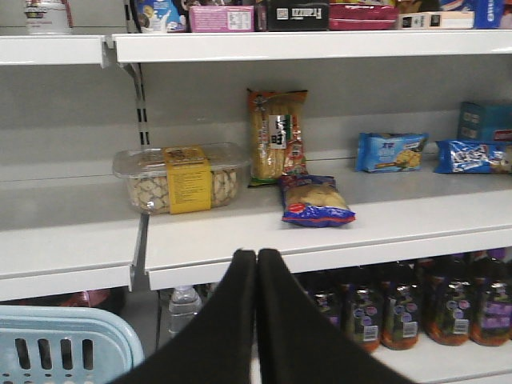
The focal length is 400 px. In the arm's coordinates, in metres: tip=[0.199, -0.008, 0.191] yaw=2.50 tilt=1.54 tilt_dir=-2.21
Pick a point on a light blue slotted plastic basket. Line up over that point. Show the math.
Light blue slotted plastic basket: pixel (50, 344)
Where the gripper would land: below the image
Gap right in the image ≈ -0.159 m
Gap up in the image ≈ 0.142 m
Image right, in the arm's axes = (cos(yaw), sin(yaw)) = (cos(2.50), sin(2.50)) = (-0.801, 0.598)
Image up, in the arm's axes = (-sin(yaw), cos(yaw)) = (-0.598, -0.801)
Move = gap right × image right + gap up × image up = -0.159 × (-0.801, 0.598) + 0.142 × (-0.598, -0.801) = (0.042, -0.209) m
Target = tip + move = (0.199, -0.008) + (0.042, -0.209) = (0.241, -0.217) m
Length of the move = √(0.042² + (-0.209)²) = 0.213 m
Lined up already (within 0.02 m)? 0.213 ≥ 0.02, so no
